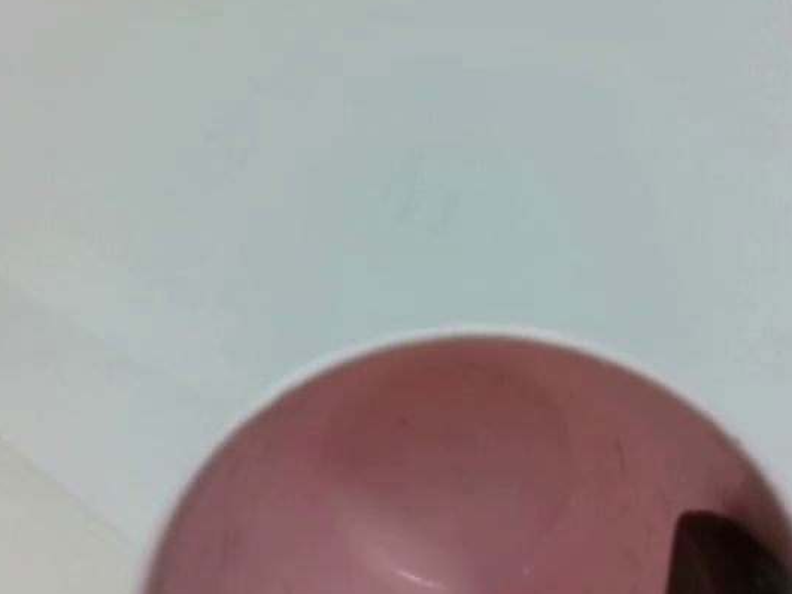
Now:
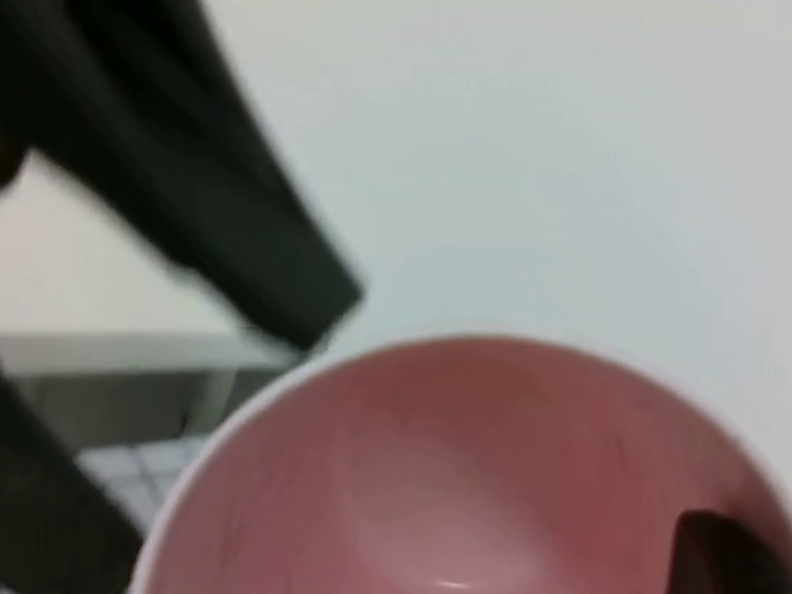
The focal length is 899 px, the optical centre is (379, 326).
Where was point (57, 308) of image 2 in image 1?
out of view
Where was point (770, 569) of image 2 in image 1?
on the gripper
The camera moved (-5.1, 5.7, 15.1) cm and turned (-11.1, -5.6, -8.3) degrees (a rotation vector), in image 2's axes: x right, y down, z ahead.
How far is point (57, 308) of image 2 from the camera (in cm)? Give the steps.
Same point in image 1: out of view, so can't triangulate
Depth by eye ≈ 64.3 cm
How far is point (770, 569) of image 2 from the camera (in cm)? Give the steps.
Same point in image 1: it moves with the camera, so can't triangulate
Depth by eye ≈ 9.6 cm
